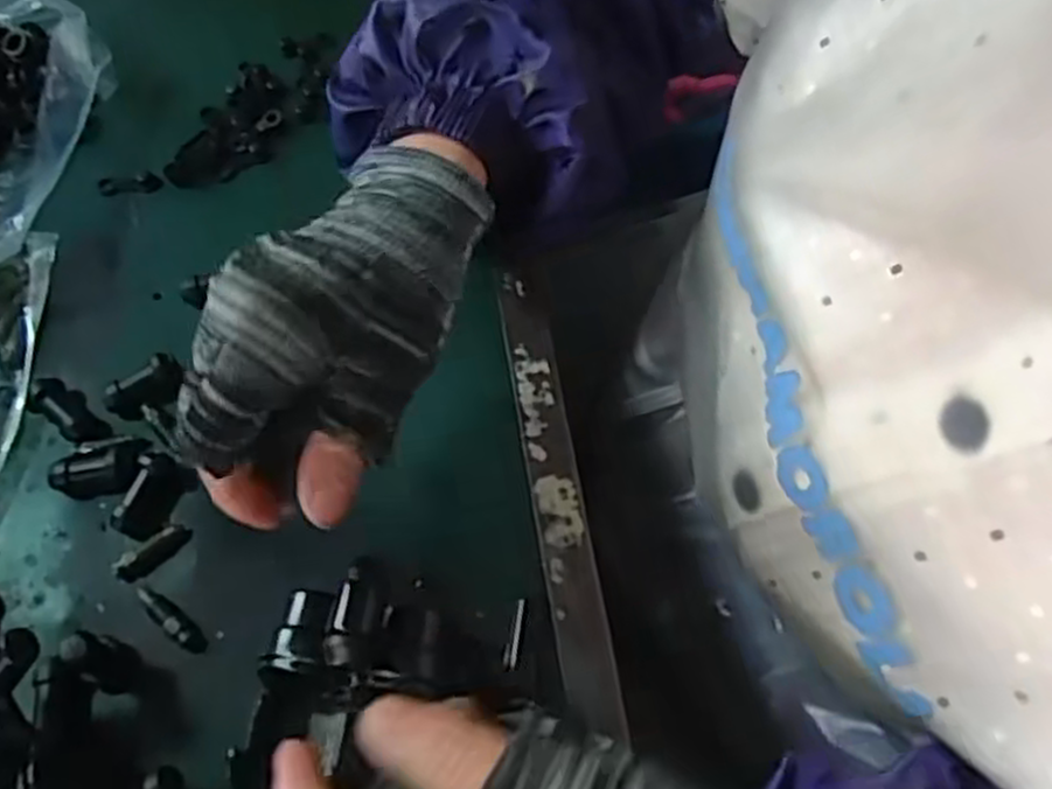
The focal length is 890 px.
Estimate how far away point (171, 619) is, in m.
0.331
